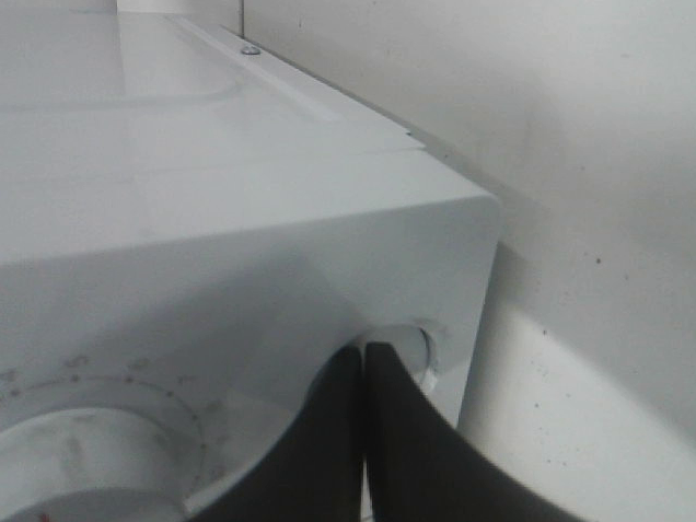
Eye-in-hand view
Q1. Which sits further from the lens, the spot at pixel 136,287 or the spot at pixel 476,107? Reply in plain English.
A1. Between the spot at pixel 476,107 and the spot at pixel 136,287, the more distant from the lens is the spot at pixel 476,107.

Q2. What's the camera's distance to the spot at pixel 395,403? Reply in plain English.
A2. From the lens, the spot at pixel 395,403 is about 9.3cm away.

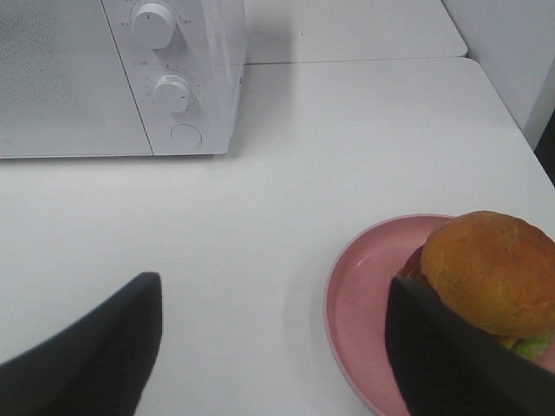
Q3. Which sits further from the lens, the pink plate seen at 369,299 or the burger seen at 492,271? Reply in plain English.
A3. Between the burger seen at 492,271 and the pink plate seen at 369,299, the more distant from the lens is the pink plate.

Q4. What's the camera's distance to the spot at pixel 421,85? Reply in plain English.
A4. From the lens, the spot at pixel 421,85 is about 61.9cm away.

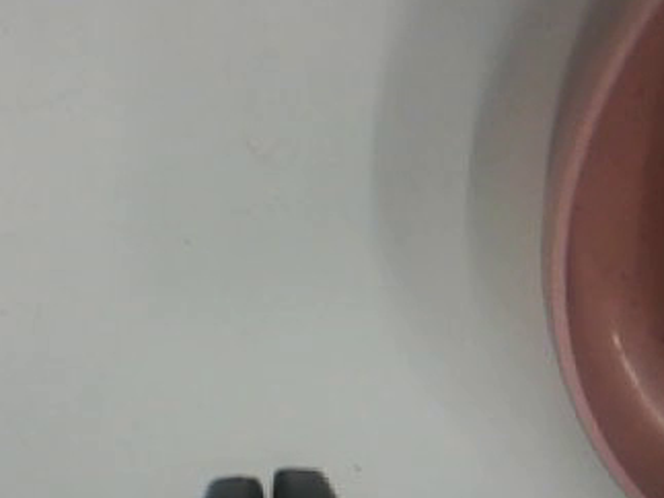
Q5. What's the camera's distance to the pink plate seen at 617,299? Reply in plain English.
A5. From the lens, the pink plate seen at 617,299 is about 25.6cm away.

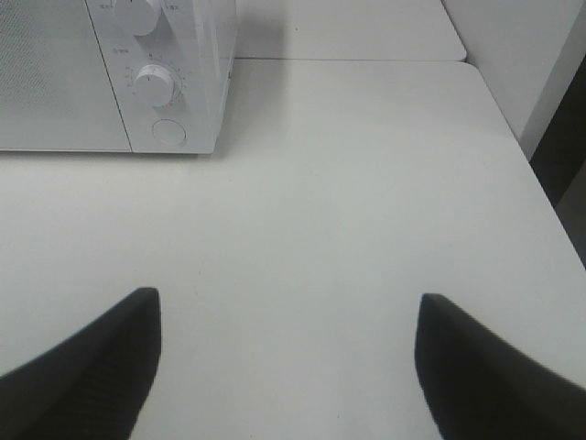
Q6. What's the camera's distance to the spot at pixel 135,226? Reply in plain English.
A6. From the lens, the spot at pixel 135,226 is about 45.4cm away.

